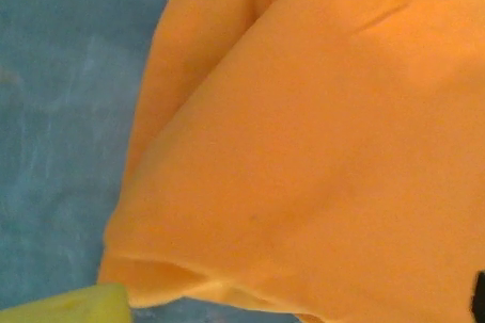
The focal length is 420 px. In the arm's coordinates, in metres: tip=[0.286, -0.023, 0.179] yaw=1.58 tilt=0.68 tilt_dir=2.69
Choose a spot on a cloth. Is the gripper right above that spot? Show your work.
Cloth: pixel (371, 127)
Going straight down, the gripper lands at: (225, 248)
Offset right in the image ≈ 0.091 m
Offset up in the image ≈ 0.064 m
Image right, in the arm's axes = (cos(yaw), sin(yaw)) = (cos(1.58), sin(1.58)) = (-0.009, 1.000)
Image up, in the arm's axes = (-sin(yaw), cos(yaw)) = (-1.000, -0.009)
Move = offset right × image right + offset up × image up = 0.091 × (-0.009, 1.000) + 0.064 × (-1.000, -0.009) = (-0.065, 0.090) m
Target = tip + move = (0.286, -0.023) + (-0.065, 0.090) = (0.221, 0.067) m
Distance to move = √((-0.065)² + 0.090²) = 0.111 m
Lined up (within 0.02 m)? 0.111 ≥ 0.02, so no
